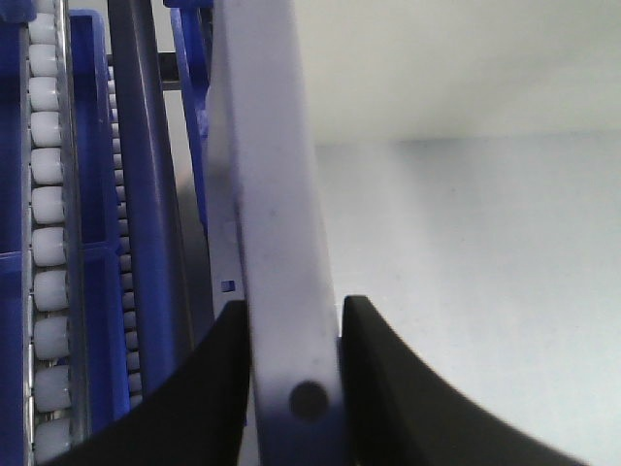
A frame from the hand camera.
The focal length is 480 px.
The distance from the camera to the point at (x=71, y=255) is 348 mm.
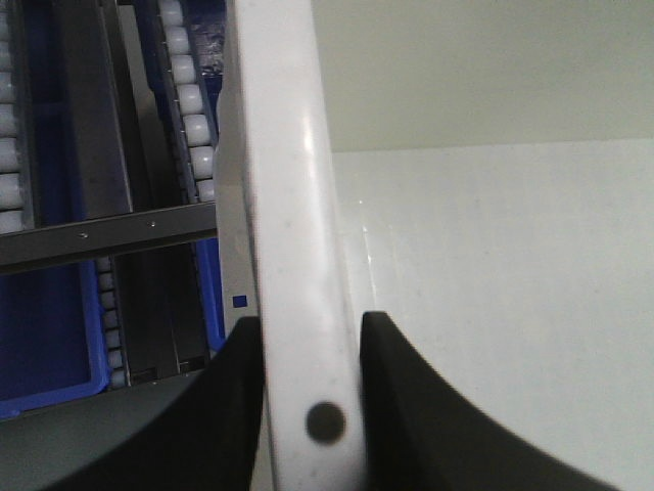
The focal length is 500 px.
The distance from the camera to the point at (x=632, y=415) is 325 mm.
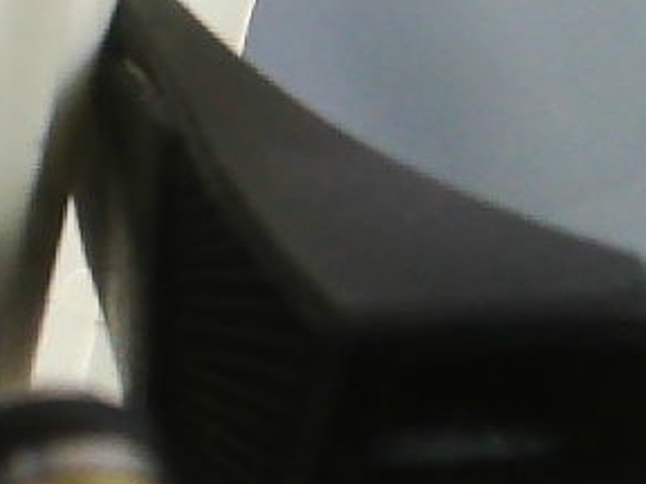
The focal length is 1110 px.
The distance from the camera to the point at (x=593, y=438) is 66 mm.
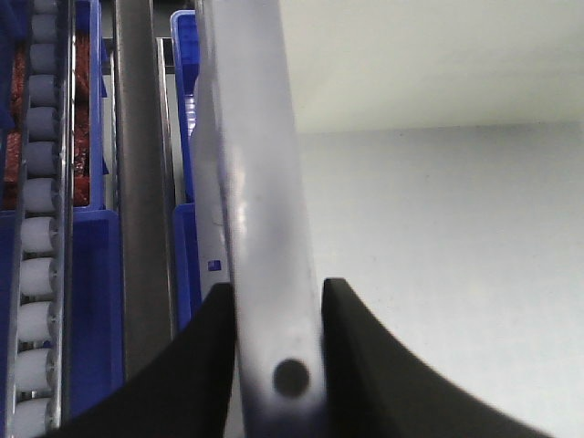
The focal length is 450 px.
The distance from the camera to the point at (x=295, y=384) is 85 mm.
